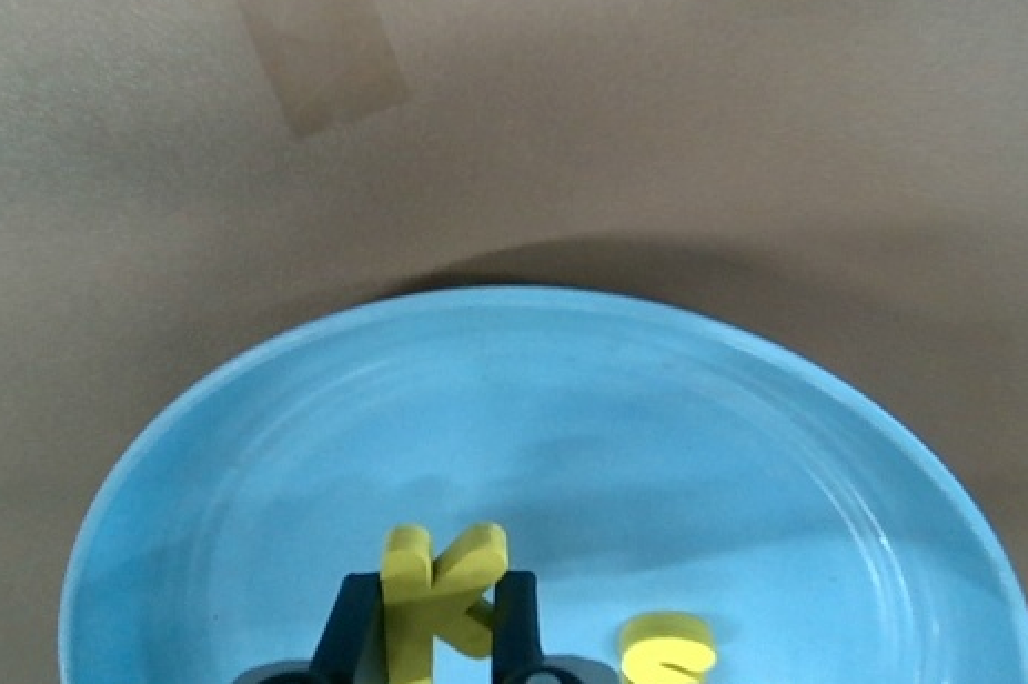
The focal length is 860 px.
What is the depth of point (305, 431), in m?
0.17
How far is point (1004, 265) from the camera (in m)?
0.16
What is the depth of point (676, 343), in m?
0.15
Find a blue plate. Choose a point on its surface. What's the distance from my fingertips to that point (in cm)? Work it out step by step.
Where the fingertips would meet: at (439, 621), depth ≈ 16.4 cm
Blue plate: at (660, 458), depth ≈ 16.7 cm
Ahead = object depth − fingertip depth = 16.7 − 16.4 = 0.3 cm
Right of the fingertips ≈ 4.3 cm
Down from the fingertips ≈ -3.1 cm
Straight-line distance = √(ahead² + right² + down²) = √(0.3² + 4.3² + (-3.1)²) = 5.3 cm
